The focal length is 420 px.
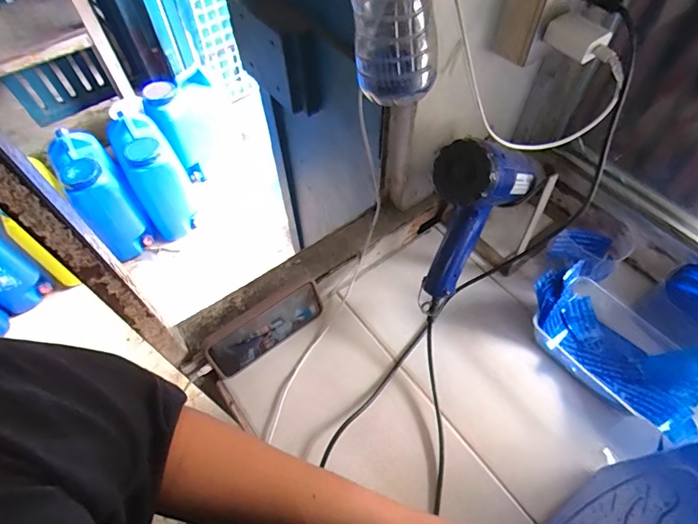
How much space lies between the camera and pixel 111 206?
1.42 m

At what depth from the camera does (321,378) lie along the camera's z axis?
1.835 ft

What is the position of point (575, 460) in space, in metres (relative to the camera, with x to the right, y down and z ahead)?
(0.274, 0.240, 0.509)

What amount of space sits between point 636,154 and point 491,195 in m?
0.40

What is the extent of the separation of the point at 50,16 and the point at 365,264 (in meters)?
1.44

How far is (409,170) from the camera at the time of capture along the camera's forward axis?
587 millimetres

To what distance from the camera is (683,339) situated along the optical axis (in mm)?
533

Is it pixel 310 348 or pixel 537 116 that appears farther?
pixel 537 116

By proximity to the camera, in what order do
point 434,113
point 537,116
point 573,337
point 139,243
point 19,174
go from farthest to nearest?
point 139,243, point 537,116, point 573,337, point 434,113, point 19,174

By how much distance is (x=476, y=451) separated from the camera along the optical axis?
1.691 feet

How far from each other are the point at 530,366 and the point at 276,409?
0.34 m

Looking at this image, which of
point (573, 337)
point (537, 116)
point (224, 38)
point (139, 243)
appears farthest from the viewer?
point (224, 38)

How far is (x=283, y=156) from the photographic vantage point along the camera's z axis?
93.4 centimetres

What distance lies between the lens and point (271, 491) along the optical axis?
33.6 centimetres

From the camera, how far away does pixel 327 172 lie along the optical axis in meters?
0.82

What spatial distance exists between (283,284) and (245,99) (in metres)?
1.69

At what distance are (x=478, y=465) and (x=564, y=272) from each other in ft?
0.86

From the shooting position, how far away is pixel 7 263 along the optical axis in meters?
1.33

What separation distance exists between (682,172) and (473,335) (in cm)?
41.4

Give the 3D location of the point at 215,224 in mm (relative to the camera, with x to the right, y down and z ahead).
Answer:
(-635, -181, 2016)

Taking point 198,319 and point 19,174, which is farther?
point 198,319

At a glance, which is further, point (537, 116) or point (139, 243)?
point (139, 243)

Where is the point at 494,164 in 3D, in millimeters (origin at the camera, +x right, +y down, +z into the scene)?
(148, -100, 432)
